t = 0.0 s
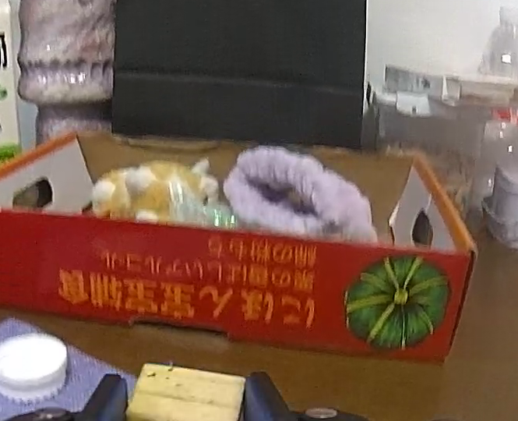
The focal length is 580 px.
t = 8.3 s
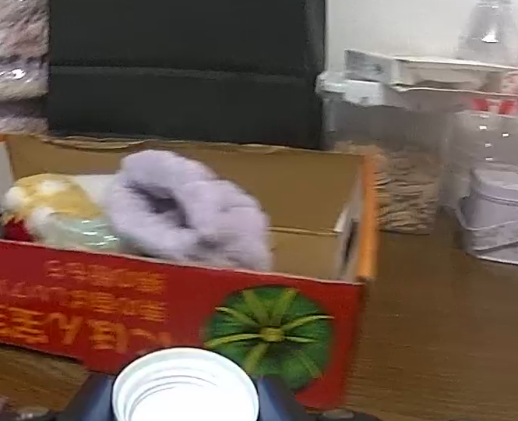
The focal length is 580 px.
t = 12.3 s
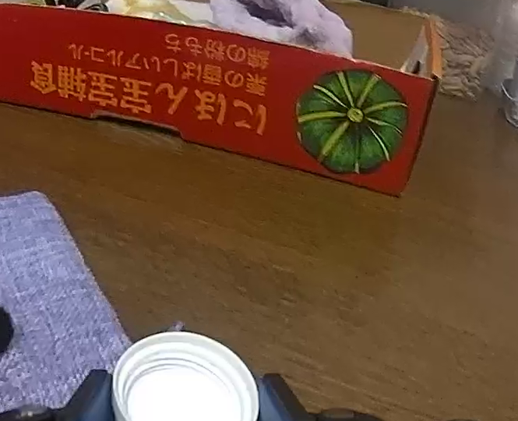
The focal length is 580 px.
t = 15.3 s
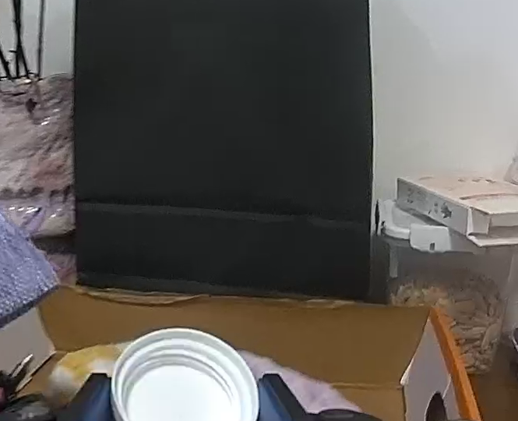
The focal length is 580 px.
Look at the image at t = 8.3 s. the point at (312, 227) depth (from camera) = 47.3 centimeters
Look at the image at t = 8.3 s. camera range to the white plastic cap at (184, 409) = 13.5 centimeters
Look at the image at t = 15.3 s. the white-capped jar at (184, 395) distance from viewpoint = 13.9 centimeters
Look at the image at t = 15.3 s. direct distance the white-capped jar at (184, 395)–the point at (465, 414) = 19.6 centimeters
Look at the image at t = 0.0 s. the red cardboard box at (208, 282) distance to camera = 32.5 centimeters
